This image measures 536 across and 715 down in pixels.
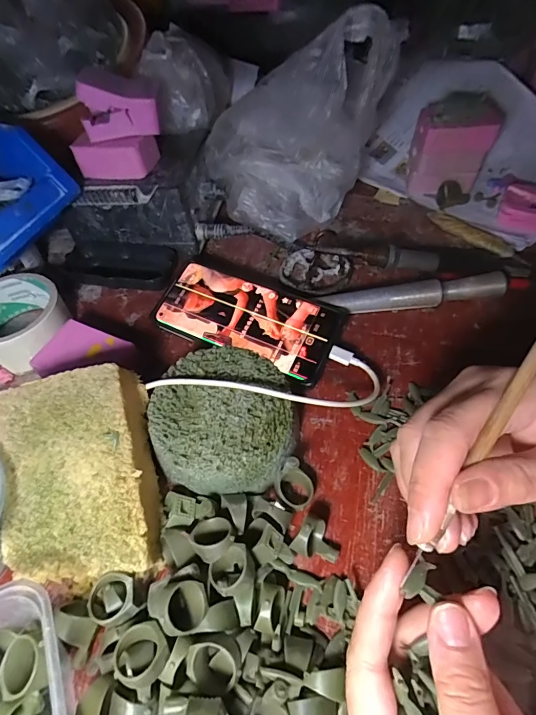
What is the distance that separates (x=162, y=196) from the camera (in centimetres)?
37.1

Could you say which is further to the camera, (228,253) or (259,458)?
(228,253)

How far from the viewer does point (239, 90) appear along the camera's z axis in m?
0.487

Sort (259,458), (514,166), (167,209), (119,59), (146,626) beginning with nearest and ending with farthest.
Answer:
(146,626) → (259,458) → (167,209) → (119,59) → (514,166)

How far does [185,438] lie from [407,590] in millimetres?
154

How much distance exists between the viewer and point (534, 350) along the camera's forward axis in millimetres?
178

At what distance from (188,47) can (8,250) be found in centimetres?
27.2

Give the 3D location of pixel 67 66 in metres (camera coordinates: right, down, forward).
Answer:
(-0.219, -0.316, 0.436)

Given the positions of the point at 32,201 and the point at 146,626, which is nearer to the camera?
the point at 146,626

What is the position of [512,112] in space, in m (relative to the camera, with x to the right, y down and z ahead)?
(0.303, -0.305, 0.530)

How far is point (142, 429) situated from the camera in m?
0.283

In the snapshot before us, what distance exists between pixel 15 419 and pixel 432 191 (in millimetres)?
487

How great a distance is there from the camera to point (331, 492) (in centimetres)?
28.7

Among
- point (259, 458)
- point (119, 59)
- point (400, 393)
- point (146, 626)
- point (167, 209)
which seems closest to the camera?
point (146, 626)

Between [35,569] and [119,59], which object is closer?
[35,569]

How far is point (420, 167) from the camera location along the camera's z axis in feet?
1.530

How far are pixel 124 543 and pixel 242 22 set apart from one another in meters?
0.596

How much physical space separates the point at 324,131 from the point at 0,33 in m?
0.316

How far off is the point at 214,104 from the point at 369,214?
0.209m

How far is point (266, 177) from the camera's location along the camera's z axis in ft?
1.368

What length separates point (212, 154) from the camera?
0.409 meters

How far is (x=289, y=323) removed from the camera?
0.356 meters

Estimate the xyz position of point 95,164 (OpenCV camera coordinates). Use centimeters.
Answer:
(-16.4, -18.2, 38.0)
